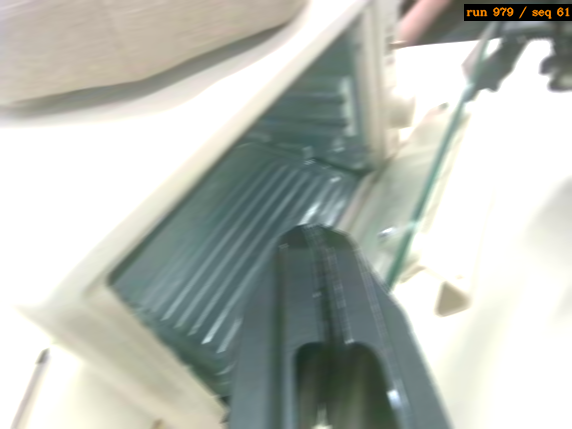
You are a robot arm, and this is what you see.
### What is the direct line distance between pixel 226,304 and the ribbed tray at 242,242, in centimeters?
6.1 centimeters

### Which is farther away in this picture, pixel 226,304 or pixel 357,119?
Pixel 357,119 is deeper.

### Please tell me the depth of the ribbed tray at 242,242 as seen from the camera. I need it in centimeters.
29.9 centimeters.

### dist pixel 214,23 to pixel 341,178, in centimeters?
Roughly 21.2 centimeters in a straight line.

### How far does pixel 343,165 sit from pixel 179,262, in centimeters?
It comes to 17.5 centimeters.

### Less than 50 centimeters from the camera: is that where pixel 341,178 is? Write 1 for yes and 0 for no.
1

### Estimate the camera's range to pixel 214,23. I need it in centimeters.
Depth: 14.1 centimeters.

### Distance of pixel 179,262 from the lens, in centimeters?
Looks like 29.3 centimeters.

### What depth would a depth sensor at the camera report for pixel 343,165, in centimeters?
Looks like 34.0 centimeters.

